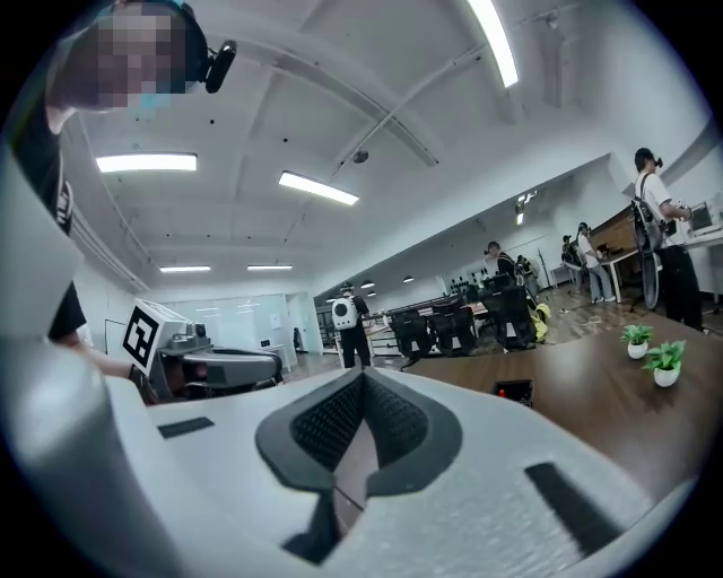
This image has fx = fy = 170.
the spot at (277,186) camera range = 2.82 m
shallower of the spot at (402,172) and the spot at (369,242) = the spot at (402,172)
spatial distance the spot at (481,237) to the spot at (277,186) = 5.37 m
